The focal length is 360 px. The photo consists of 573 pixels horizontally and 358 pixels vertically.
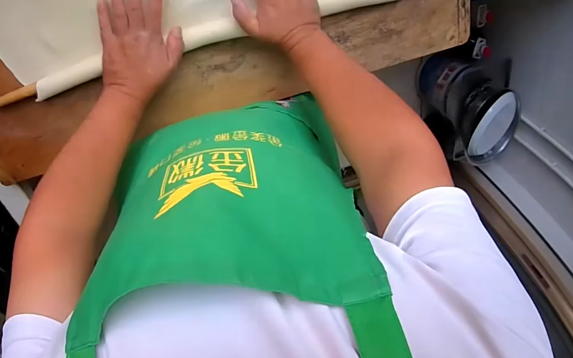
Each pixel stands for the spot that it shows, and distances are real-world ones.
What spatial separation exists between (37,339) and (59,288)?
0.056 meters

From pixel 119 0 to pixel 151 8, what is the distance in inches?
1.80

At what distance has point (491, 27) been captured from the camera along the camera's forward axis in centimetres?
118.2

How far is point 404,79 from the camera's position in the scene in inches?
65.99

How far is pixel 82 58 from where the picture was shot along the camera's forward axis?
1.413 ft

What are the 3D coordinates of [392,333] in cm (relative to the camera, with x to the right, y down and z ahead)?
(6.6, 9.0, 19.2)

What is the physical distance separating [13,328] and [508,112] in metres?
1.516

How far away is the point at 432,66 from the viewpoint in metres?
1.476

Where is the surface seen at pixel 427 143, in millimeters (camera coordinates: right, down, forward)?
(145, -31, 347)

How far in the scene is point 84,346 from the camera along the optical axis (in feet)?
0.651

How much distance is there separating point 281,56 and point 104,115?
293 millimetres

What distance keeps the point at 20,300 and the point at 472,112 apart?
4.580 feet

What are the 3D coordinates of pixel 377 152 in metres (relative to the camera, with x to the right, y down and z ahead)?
(0.095, -0.025, 0.366)

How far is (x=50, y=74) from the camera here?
430 mm

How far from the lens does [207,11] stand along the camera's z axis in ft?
1.484

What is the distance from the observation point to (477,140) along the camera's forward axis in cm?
123.7

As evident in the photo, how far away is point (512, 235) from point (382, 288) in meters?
1.471

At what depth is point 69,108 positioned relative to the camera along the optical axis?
0.498 meters
